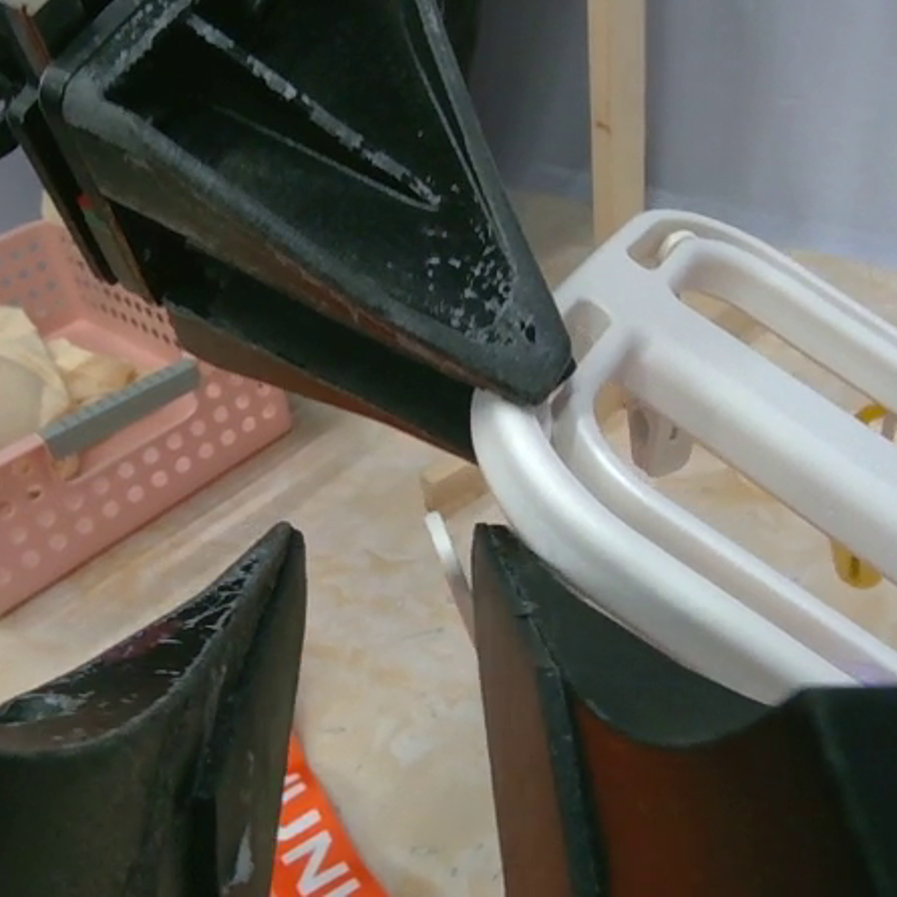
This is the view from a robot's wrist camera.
Could you estimate how far the pink basket near 23,515 is from the fingertips of the gripper, in centimetres?
Answer:
About 30.9cm.
